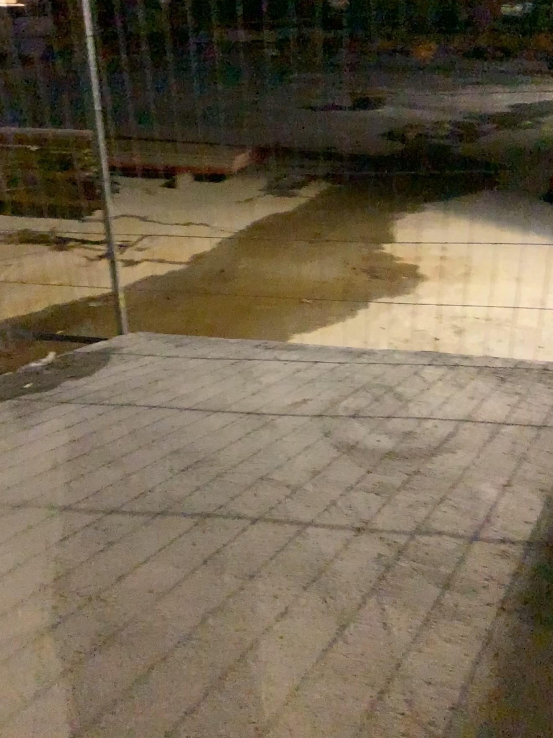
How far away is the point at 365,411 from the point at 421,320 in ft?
4.59

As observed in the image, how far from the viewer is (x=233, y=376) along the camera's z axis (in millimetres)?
2939

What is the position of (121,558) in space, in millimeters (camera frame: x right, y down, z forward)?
(-458, 558, 1968)

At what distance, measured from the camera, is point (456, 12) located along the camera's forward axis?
2470 mm

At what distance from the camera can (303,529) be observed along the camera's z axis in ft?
6.62

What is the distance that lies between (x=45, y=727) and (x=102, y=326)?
2586 mm

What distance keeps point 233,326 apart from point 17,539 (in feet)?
6.92

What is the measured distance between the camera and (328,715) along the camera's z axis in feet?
4.86

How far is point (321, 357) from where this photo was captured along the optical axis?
3.03 meters

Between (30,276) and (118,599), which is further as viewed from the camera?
(30,276)

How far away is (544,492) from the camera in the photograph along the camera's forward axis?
208cm

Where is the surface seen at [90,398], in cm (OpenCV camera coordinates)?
(-80, 13, 286)

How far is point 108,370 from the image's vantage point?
308 centimetres

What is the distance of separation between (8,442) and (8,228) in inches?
49.9

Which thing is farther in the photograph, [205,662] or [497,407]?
[497,407]

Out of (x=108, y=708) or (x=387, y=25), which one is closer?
(x=108, y=708)

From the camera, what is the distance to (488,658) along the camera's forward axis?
1567mm

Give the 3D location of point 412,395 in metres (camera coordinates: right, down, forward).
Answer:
(0.54, 0.10, 2.66)

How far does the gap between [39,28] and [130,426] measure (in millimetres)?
1710

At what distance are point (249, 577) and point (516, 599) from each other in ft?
2.31

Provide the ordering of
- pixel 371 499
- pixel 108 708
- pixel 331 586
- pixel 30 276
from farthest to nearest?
pixel 30 276, pixel 371 499, pixel 331 586, pixel 108 708

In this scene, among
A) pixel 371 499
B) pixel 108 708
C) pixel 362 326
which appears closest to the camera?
pixel 108 708

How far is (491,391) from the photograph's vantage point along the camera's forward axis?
2.64 meters
